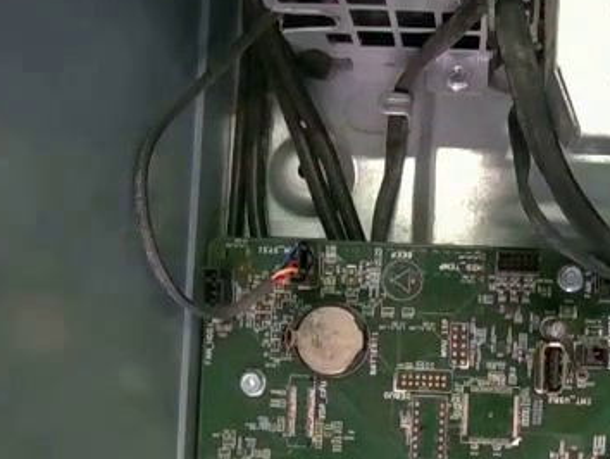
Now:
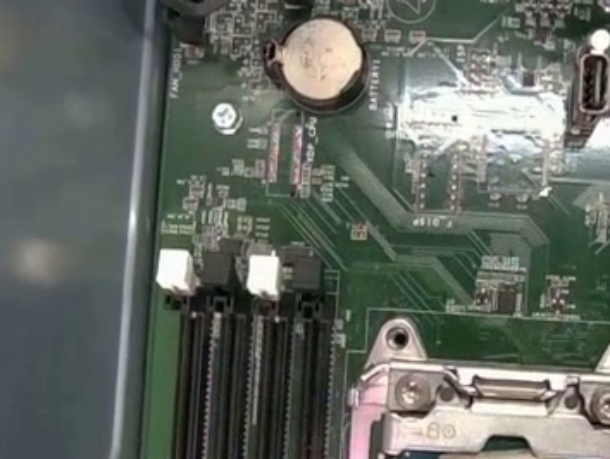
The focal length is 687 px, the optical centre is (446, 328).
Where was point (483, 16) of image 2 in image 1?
[462, 294]
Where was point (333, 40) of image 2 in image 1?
[339, 324]
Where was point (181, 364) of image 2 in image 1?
out of view
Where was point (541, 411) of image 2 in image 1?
out of view
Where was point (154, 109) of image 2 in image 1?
[192, 378]
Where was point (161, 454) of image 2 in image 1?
out of view
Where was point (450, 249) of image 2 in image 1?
out of view
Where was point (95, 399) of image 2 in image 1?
out of view
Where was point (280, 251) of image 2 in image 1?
out of view
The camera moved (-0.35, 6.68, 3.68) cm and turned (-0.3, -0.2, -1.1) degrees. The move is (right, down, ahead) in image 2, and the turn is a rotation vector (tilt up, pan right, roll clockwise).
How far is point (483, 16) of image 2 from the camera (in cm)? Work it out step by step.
In image 1: (462, 294)
Lens distortion: small
Corrected for the turn = (462, 294) rotated by (0.3, 0.2, 1.1) degrees = (465, 291)
Shift in y = 291 - 16 = 275 px
Pixels from centre = 291 - 328 = -37 px
Depth = (focal length * move down - pixels from centre * move ahead) / shift = (687 * 6.68 - (-37) * 3.68) / 275 = (4589.16 - (-136.16)) / 275 = 4725.32 / 275 = 17.2 cm
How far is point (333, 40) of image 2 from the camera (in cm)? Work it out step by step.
In image 1: (339, 324)
Lens distortion: small
Corrected for the turn = (339, 324) rotated by (0.3, 0.2, 1.1) degrees = (342, 318)
Shift in y = 318 - 40 = 278 px
Pixels from centre = 318 - 328 = -10 px
Depth = (focal length * move down - pixels from centre * move ahead) / shift = (687 * 6.68 - (-10) * 3.68) / 278 = (4589.16 - (-36.8)) / 278 = 4625.96 / 278 = 16.6 cm
